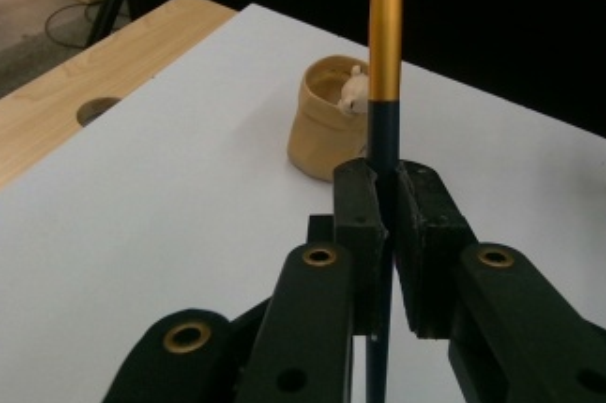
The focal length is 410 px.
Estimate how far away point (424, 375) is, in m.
0.268
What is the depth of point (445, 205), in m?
0.086
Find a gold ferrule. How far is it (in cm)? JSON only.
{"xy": [393, 23], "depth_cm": 9.6}
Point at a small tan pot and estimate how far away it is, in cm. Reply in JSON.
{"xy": [329, 132], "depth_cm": 31.7}
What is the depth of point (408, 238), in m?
0.088
